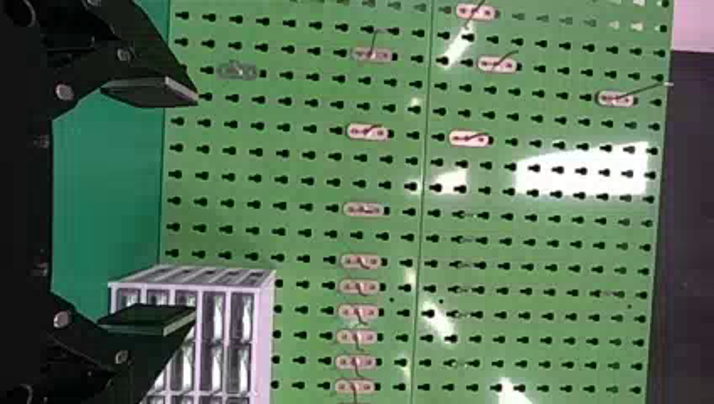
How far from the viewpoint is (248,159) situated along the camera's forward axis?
68.3 cm

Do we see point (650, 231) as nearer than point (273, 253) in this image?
No

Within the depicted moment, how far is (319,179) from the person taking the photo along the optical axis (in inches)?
27.25

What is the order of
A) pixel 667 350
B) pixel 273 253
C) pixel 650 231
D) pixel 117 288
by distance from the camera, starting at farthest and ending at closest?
pixel 667 350 → pixel 650 231 → pixel 273 253 → pixel 117 288

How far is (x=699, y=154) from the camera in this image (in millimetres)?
797

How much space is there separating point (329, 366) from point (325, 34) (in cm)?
63.7

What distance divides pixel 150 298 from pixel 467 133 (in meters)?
0.61

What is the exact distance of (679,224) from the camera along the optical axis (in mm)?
804

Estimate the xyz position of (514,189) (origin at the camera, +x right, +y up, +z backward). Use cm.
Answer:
(32.2, 3.1, -73.7)

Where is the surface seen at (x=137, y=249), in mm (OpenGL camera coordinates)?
(-366, -76, -603)

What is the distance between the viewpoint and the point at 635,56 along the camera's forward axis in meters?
0.72

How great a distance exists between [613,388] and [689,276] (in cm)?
31.2

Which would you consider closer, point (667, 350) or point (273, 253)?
point (273, 253)

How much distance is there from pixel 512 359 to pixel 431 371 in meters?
0.17

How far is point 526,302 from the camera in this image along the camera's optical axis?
2.374 feet

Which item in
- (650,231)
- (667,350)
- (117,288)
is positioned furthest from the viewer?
(667,350)

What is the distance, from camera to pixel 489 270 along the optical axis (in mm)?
717

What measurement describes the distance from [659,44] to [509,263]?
21.15 inches

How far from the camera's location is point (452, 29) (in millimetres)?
703

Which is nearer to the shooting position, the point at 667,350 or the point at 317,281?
the point at 317,281

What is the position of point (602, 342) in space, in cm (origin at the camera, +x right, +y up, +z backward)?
(50.2, -28.2, -73.5)

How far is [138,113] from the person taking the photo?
1.933ft

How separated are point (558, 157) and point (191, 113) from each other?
716 mm
